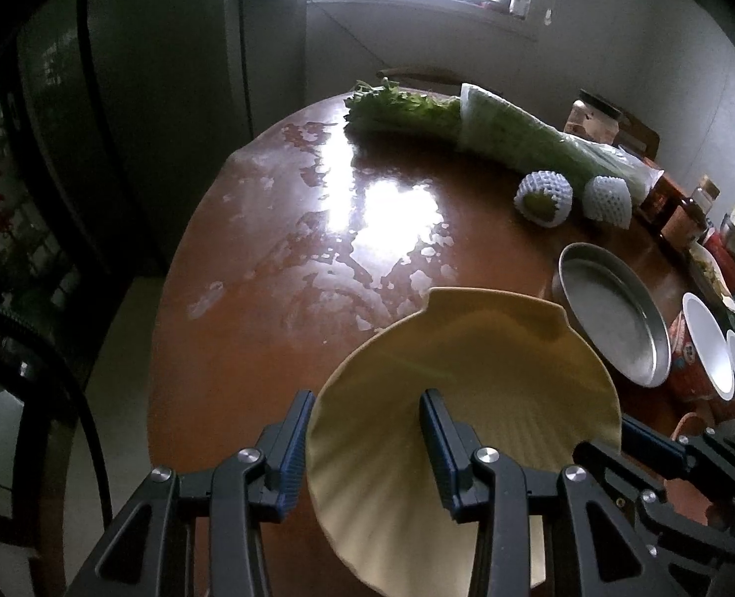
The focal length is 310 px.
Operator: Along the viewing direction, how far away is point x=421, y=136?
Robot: ~0.324 m
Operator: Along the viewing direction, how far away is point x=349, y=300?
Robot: ~0.186 m
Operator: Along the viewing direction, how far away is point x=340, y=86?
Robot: ~1.039 m
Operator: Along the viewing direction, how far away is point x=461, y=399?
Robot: ~0.128 m
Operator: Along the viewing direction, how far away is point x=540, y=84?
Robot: ~0.895 m
